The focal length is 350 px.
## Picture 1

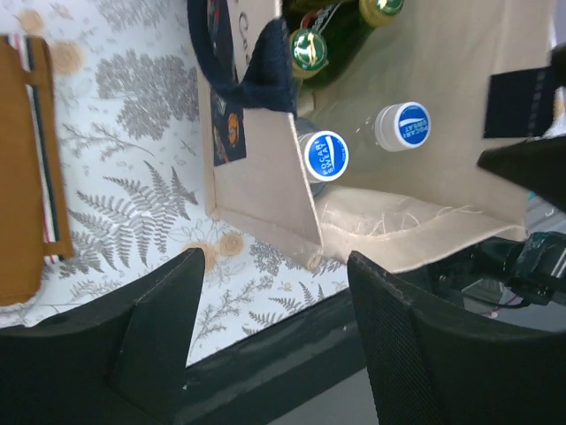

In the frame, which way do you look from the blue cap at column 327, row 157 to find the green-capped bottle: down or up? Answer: up
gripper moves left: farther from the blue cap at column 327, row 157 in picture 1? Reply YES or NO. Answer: YES.
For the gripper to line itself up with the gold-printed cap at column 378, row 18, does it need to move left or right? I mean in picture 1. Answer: right
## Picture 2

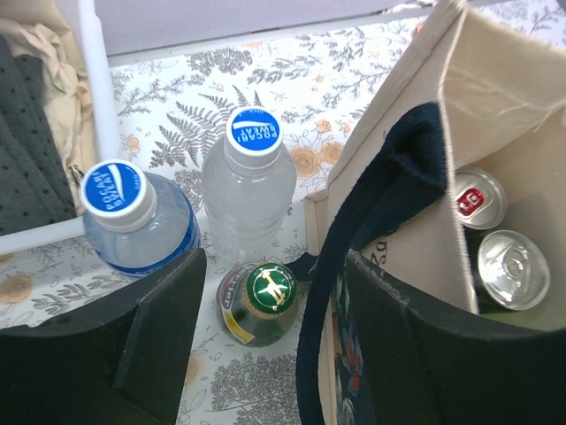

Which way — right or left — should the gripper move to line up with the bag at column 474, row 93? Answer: right
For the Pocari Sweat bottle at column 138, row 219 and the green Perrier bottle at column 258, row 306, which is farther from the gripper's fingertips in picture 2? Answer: Pocari Sweat bottle
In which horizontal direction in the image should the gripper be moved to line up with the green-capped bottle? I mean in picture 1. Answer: right
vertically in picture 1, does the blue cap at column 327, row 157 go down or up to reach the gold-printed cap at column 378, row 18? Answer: up
